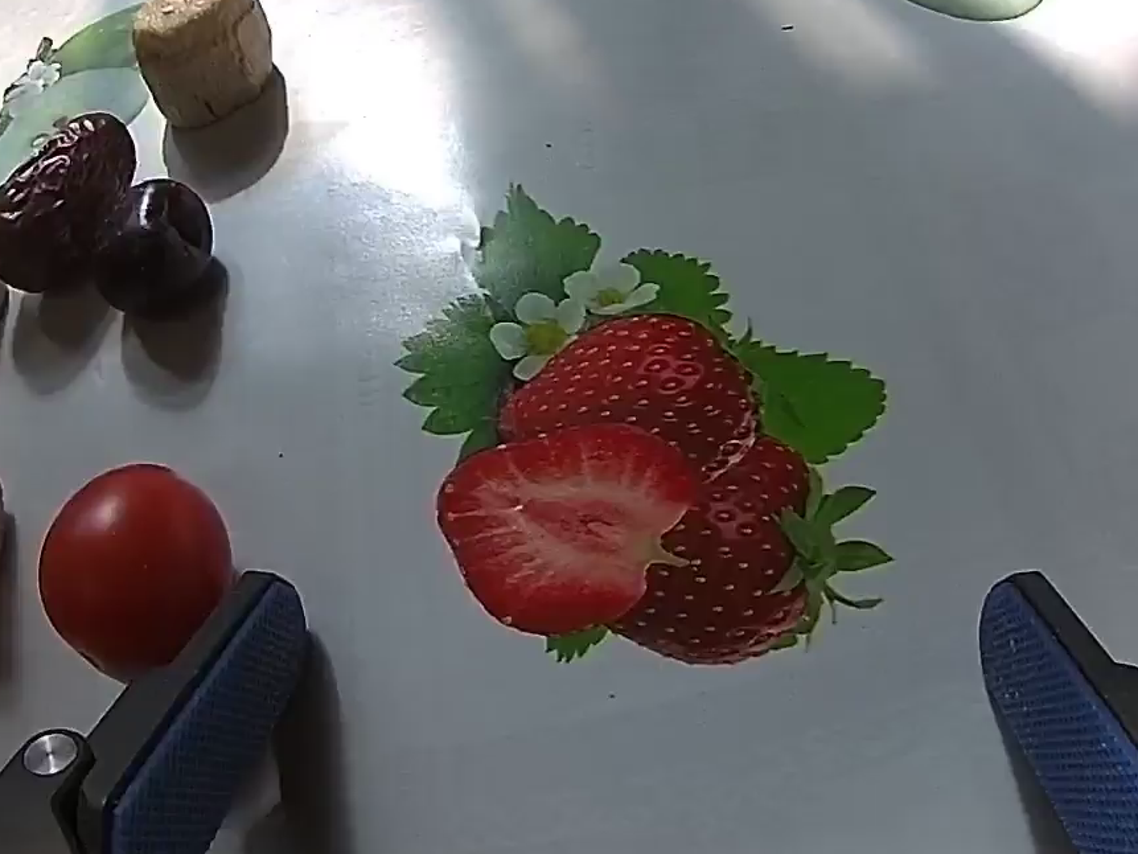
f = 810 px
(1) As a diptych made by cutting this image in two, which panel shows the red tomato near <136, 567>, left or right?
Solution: left
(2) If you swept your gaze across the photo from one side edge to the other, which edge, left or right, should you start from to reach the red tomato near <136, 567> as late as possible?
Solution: right
